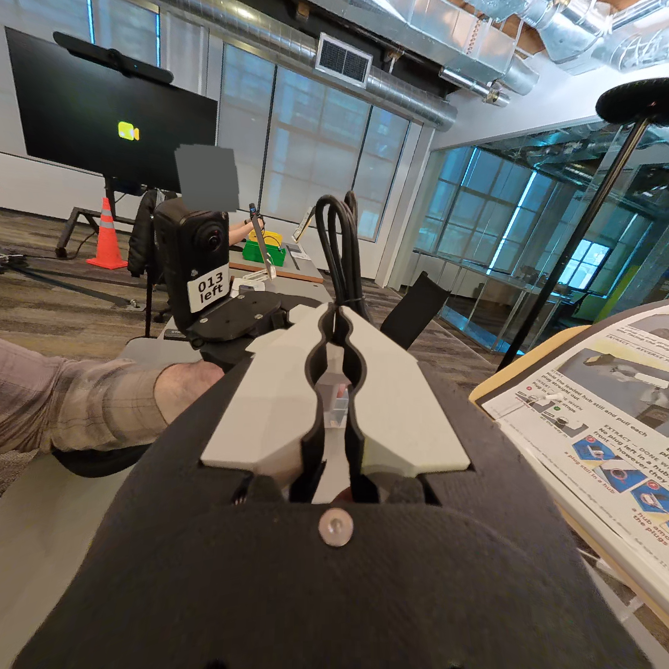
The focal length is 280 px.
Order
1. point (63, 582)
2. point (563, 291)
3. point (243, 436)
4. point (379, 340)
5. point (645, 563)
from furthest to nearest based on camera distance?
point (563, 291)
point (63, 582)
point (645, 563)
point (379, 340)
point (243, 436)

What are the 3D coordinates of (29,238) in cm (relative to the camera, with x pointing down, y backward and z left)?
(-110.1, -323.2, 350.9)

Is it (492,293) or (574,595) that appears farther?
(492,293)

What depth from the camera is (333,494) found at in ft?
1.37

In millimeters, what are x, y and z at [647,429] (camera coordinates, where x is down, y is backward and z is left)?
(101, -298, -332)

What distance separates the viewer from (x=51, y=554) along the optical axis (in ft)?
0.93

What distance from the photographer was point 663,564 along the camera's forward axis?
23.0 cm

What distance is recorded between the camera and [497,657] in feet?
0.12

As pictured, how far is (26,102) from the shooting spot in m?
2.60

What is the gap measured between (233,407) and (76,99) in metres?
4.20

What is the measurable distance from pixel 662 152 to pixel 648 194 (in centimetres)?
95.1

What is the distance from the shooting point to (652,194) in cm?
356.2

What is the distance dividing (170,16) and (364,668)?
547.8cm

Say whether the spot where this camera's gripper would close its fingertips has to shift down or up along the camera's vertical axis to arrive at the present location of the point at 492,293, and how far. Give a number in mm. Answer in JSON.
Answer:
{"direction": "up", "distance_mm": 705}

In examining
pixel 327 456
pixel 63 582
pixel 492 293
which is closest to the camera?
pixel 63 582

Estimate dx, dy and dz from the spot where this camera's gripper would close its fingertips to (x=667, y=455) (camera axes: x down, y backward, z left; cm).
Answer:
(13.4, -12.4, -32.7)

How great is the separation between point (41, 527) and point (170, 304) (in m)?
0.31

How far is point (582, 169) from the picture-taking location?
4.65 meters

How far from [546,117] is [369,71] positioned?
2.18m

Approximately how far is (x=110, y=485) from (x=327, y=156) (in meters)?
5.36

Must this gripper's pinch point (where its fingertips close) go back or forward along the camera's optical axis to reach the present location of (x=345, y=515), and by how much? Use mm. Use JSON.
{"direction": "back", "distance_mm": 101}

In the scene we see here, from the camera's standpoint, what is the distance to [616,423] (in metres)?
0.32

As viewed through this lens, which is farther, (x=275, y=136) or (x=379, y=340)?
(x=275, y=136)

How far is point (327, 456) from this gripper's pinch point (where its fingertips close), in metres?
0.40

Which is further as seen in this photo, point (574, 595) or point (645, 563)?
point (645, 563)

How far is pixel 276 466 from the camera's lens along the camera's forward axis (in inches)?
2.59

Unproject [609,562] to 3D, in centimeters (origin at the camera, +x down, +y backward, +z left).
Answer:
(20.8, -25.6, -25.1)
